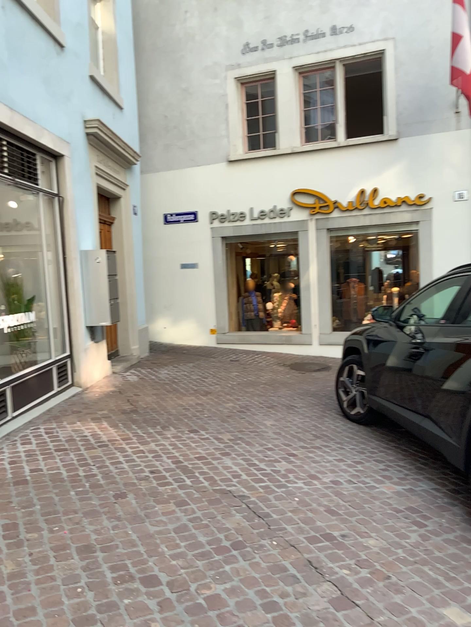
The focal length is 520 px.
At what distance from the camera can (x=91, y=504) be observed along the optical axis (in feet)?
10.0

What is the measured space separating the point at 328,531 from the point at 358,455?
1.43 meters

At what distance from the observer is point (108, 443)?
164 inches

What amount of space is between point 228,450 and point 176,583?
186 centimetres

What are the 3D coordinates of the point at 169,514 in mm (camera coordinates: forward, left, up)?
(2980, 385, -1162)

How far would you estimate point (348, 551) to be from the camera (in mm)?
2688

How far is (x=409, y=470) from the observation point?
400 cm

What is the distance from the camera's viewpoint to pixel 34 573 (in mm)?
2365

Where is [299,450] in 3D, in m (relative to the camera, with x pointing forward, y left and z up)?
(4.27, -0.52, -1.14)

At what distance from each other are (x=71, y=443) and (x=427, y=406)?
2.76 m

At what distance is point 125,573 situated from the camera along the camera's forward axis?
2.38m

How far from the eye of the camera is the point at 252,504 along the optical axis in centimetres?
318

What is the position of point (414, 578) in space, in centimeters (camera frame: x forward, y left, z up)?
(248, -85, -127)

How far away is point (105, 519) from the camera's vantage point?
114 inches

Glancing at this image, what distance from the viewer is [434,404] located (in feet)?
12.4
